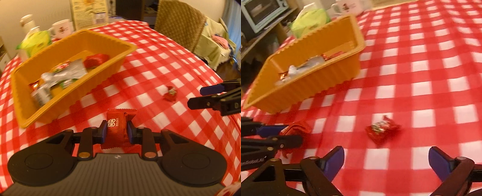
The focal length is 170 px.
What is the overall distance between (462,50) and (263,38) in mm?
1454

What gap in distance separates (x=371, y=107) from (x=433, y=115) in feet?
0.30

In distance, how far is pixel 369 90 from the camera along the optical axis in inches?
11.30

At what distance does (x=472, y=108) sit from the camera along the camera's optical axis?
0.20m

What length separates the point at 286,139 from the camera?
0.697 feet

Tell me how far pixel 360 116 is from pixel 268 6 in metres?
1.40

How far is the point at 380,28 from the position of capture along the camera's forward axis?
44.2 cm

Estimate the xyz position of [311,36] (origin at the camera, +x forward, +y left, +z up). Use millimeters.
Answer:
(429, 134, 160)

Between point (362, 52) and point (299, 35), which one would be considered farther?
point (299, 35)

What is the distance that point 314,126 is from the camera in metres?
0.28

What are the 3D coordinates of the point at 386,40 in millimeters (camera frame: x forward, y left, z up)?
(386, -55, 133)

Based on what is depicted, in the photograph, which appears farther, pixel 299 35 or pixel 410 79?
pixel 299 35

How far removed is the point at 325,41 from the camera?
0.44 m

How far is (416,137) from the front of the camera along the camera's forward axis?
0.20 metres

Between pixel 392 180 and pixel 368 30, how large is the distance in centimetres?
38.4

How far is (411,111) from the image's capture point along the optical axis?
0.757ft

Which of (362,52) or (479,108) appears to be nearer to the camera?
(479,108)

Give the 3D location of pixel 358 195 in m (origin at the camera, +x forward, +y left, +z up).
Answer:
(0.177, 0.006, -0.109)

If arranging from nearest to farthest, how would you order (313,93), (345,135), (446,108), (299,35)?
(446,108) < (345,135) < (313,93) < (299,35)

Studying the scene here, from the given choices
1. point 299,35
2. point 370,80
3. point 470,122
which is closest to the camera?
point 470,122

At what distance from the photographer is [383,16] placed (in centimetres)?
50.1

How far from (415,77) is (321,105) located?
0.550ft

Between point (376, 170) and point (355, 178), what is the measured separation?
0.03m
